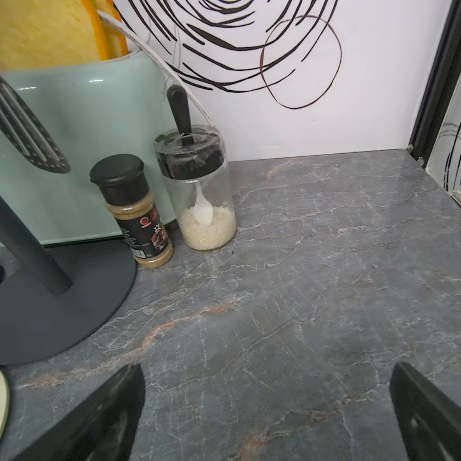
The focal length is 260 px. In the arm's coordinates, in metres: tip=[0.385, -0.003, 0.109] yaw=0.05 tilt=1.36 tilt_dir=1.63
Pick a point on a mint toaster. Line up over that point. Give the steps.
Mint toaster: pixel (113, 111)
Going straight down, the gripper lands at: (277, 456)
Gap right in the picture ≈ -0.132 m
Gap up in the picture ≈ 0.190 m
Picture right, in the arm's axes = (cos(yaw), sin(yaw)) = (cos(0.05), sin(0.05)) = (0.999, 0.050)
Picture up, in the arm's axes = (-sin(yaw), cos(yaw)) = (-0.050, 0.999)
Move = gap right * picture right + gap up * picture up = -0.132 * (0.999, 0.050) + 0.190 * (-0.050, 0.999) = (-0.141, 0.183) m
New position = tip + move = (0.385, -0.003) + (-0.141, 0.183) = (0.244, 0.180) m
Length of the move = sqrt((-0.141)^2 + 0.183^2) = 0.231 m
Already lined up (within 0.02 m)? 0.231 >= 0.02, so no
